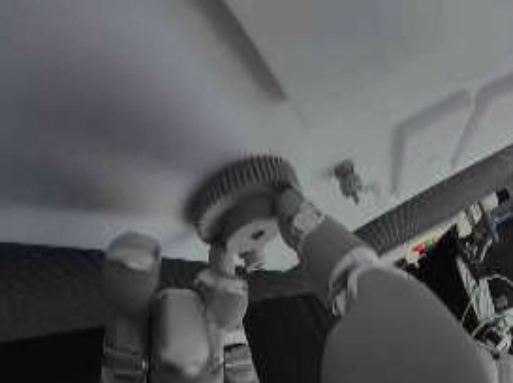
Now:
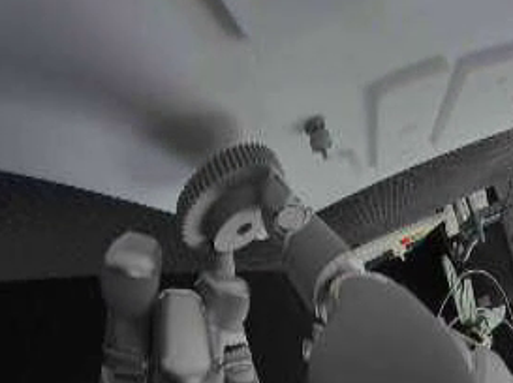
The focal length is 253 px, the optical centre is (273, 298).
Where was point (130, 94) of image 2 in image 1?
[166, 160]
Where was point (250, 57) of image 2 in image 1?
[288, 115]
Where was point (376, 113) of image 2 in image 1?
[403, 151]
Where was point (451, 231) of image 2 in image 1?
[463, 232]
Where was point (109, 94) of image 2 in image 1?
[145, 162]
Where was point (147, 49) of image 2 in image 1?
[185, 116]
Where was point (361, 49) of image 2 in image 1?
[393, 96]
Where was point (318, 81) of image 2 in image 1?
[350, 129]
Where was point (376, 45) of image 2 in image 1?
[407, 91]
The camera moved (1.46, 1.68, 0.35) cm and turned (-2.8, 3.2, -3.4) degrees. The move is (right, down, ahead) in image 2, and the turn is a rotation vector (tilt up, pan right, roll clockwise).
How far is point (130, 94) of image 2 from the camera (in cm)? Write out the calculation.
Match in image 1: (166, 160)
Lens distortion: too large to triangulate
Depth by eye ≈ 8.2 cm
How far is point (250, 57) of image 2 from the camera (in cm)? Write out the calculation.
Match in image 1: (288, 115)
Lens distortion: too large to triangulate
Depth by eye ≈ 9.0 cm
